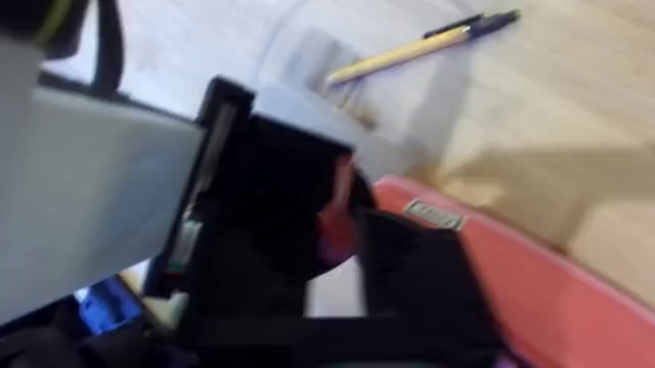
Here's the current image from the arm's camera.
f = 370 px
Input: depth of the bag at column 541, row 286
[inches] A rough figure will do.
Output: 8 in
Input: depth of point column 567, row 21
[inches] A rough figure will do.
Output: 10 in
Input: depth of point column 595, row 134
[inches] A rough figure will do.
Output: 10 in
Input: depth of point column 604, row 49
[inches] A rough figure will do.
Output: 10 in
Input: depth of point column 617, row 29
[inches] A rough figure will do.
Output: 9 in
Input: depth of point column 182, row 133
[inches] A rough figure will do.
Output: 5 in
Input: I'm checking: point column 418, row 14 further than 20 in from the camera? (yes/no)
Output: no
